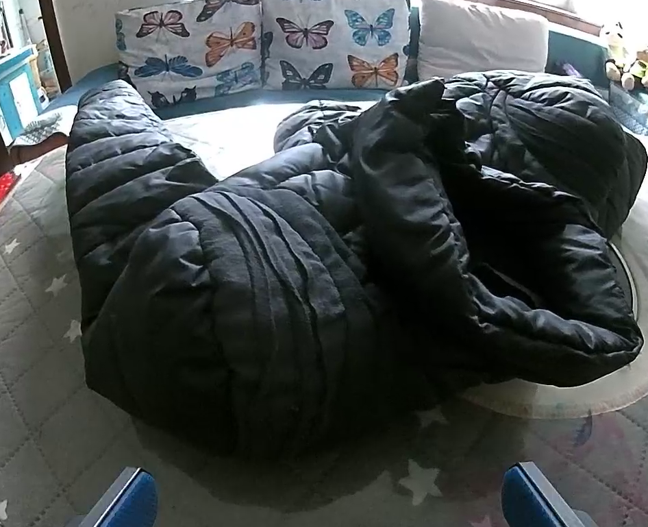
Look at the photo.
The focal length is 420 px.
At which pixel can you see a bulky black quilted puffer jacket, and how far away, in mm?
(329, 253), 218 mm
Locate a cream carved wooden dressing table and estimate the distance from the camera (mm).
I can't find the cream carved wooden dressing table in this picture.
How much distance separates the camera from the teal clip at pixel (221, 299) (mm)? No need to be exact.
The camera can't see the teal clip from here.
